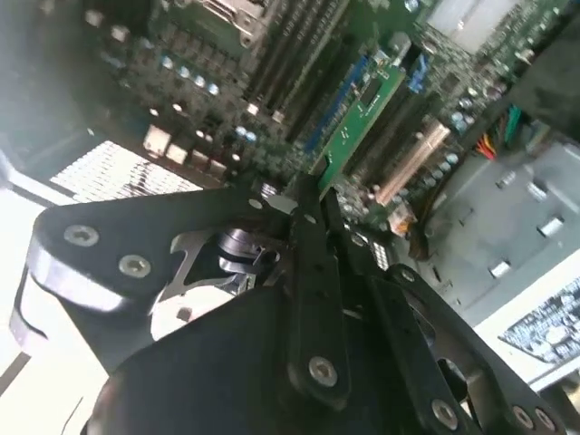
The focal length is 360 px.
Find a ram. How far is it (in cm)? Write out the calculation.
Pixel: (362, 119)
Endpoints: (320, 176), (392, 67)
Size in pixels = sqrt((392 - 320)**2 + (176 - 67)**2) = 131 px
Real size ~ 5.3 cm
Distance from the camera = focal length * real size / size in pixels = 360 * 5.3 / 131 = 14.6 cm
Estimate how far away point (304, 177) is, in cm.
16.0
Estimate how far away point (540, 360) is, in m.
0.23
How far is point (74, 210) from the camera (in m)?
0.08
